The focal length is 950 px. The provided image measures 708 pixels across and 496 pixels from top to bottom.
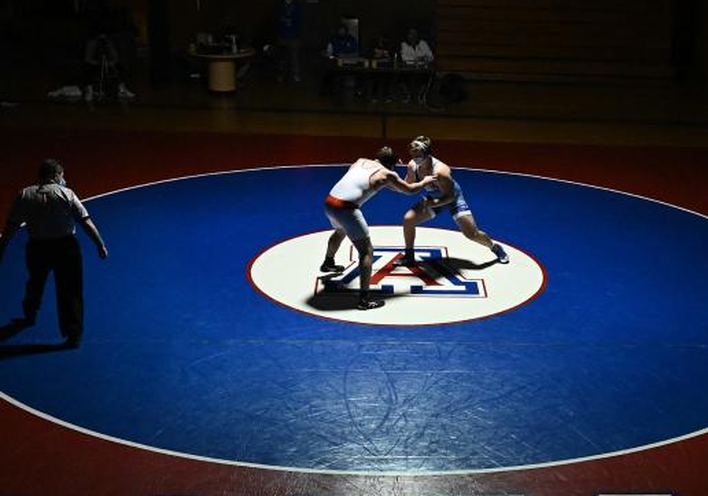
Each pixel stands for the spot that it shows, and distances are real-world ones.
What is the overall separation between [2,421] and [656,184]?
1002 cm

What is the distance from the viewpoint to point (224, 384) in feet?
25.9

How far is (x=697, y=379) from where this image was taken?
807 centimetres

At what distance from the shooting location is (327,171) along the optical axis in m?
14.2

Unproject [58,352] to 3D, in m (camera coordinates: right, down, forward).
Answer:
(-2.57, 0.90, 8.44)

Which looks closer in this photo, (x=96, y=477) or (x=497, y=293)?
(x=96, y=477)

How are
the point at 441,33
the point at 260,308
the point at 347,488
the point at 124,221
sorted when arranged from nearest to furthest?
the point at 347,488, the point at 260,308, the point at 124,221, the point at 441,33

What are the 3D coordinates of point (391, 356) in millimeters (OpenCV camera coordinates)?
(333, 947, 8364)

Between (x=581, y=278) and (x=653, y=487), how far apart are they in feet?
13.1

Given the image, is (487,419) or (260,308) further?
(260,308)

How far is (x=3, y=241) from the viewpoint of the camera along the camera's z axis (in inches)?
329

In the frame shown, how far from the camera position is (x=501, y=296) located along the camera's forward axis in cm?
969

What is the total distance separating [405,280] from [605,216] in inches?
143

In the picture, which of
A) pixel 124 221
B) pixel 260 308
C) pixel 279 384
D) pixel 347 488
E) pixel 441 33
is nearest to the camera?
pixel 347 488

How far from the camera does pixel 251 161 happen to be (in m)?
14.7

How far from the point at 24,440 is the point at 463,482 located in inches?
125

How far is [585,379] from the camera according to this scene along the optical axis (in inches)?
315

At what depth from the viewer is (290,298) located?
377 inches

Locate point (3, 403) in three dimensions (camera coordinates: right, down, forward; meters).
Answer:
(-2.71, 1.20, 7.55)

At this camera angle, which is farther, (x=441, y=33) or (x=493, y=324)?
(x=441, y=33)

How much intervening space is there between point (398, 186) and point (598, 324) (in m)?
2.37

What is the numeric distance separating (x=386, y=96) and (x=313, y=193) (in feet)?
24.0

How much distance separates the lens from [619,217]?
40.4 feet
